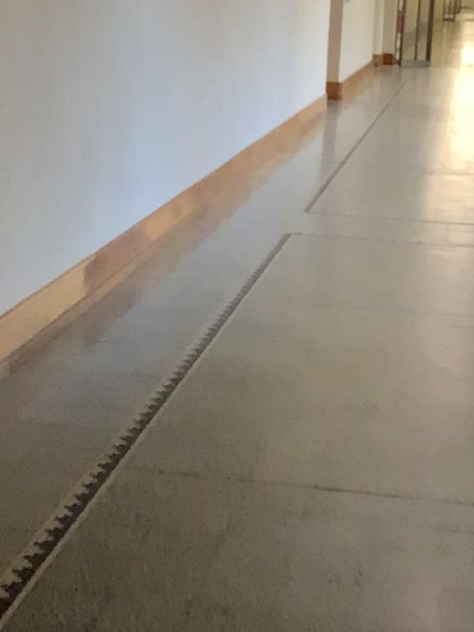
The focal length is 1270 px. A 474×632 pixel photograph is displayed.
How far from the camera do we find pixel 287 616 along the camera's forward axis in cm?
310

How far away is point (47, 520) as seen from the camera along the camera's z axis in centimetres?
358

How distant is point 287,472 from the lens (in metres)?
3.99

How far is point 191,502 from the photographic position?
12.3 feet

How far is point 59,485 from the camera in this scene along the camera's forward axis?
3.83 m
